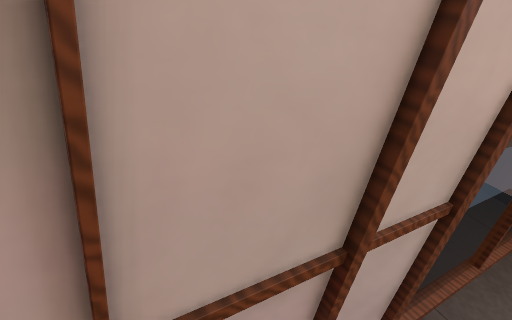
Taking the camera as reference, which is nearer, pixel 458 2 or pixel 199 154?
pixel 199 154

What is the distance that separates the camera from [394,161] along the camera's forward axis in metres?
0.56

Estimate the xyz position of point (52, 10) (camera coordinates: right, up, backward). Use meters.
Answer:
(-0.131, 0.096, -0.205)

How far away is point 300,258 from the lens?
0.62 m

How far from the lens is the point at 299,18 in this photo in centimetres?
34.2

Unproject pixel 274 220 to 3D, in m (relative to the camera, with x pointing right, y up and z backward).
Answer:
(0.029, -0.096, -0.506)

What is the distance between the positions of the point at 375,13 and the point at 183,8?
25.2 cm

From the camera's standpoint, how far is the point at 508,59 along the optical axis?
2.203 ft

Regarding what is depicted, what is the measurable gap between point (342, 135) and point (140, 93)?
0.31 m

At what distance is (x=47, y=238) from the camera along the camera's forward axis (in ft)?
1.03

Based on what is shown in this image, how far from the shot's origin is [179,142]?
339 millimetres

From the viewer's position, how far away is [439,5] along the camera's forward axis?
0.46 metres

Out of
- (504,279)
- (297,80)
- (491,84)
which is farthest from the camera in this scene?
(504,279)

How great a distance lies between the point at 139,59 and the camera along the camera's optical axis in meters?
0.28

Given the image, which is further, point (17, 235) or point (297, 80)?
point (297, 80)

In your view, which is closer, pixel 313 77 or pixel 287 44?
pixel 287 44

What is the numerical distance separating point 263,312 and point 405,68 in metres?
0.53

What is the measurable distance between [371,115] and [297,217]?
0.20 metres

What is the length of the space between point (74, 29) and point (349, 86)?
339 millimetres

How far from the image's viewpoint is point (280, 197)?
19.06 inches

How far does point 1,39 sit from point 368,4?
368 millimetres

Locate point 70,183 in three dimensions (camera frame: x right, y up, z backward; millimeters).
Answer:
(-174, -22, -298)

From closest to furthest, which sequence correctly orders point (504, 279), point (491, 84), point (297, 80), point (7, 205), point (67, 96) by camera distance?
point (67, 96)
point (7, 205)
point (297, 80)
point (491, 84)
point (504, 279)
